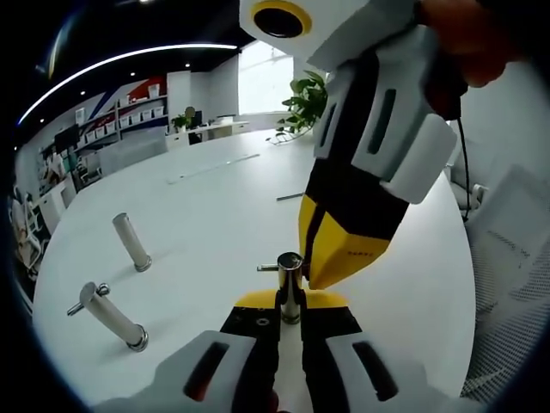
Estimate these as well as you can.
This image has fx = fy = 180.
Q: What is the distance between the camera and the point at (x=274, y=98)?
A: It's roughly 298.7 cm from the lens.
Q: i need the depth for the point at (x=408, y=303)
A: It's 11.9 cm away.
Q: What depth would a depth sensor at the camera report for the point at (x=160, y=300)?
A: Its depth is about 12.0 cm.
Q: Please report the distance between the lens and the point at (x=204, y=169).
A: About 44.3 cm from the camera.
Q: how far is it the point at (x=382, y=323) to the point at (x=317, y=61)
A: Best guess: 18.4 cm.
